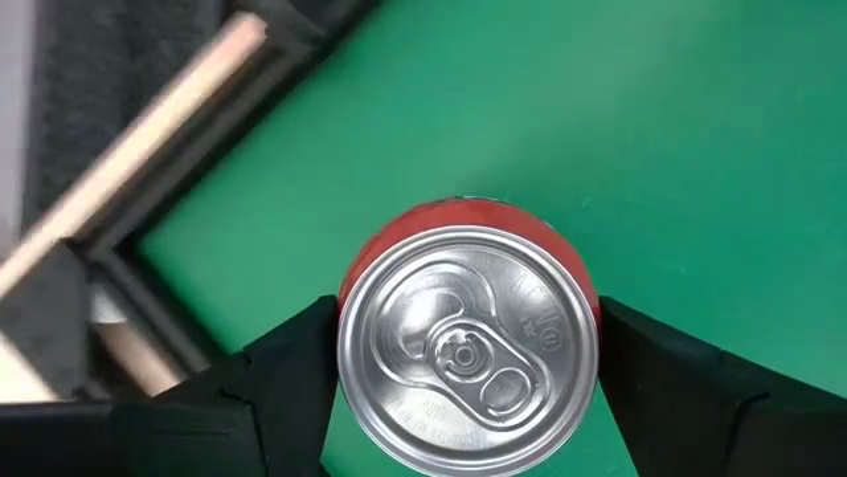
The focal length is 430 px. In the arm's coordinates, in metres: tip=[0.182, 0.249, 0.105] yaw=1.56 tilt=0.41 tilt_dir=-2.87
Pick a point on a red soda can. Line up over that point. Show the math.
Red soda can: pixel (463, 358)
Where the gripper would land: (467, 317)
Gap right in the picture ~ -0.001 m
Gap up in the picture ~ -0.005 m
Picture right, in the arm's axes = (cos(yaw), sin(yaw)) = (cos(1.56), sin(1.56)) = (0.011, 1.000)
Picture up, in the arm's axes = (-sin(yaw), cos(yaw)) = (-1.000, 0.011)
Move = gap right * picture right + gap up * picture up = -0.001 * (0.011, 1.000) + (-0.005) * (-1.000, 0.011) = (0.005, -0.001) m
Goal = tip + move = (0.182, 0.249) + (0.005, -0.001) = (0.187, 0.248) m
Distance to move = sqrt(0.005**2 + (-0.001)**2) = 0.005 m
Already lined up (within 0.02 m)? 0.005 < 0.02, so yes
